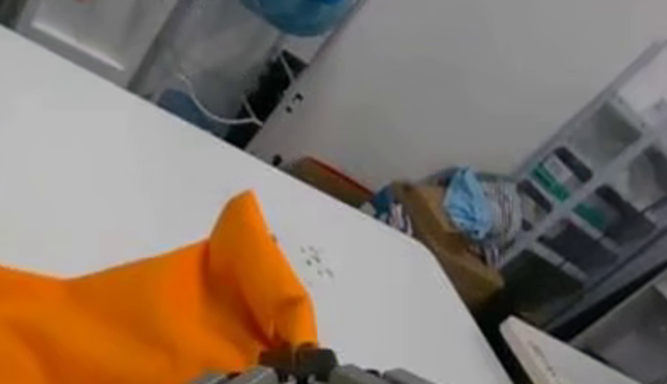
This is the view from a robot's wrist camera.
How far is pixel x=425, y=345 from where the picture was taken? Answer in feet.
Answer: 1.9 feet
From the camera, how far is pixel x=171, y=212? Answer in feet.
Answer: 1.5 feet
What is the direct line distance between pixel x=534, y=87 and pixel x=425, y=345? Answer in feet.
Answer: 6.7 feet
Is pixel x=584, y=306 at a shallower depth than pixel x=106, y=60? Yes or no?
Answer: No
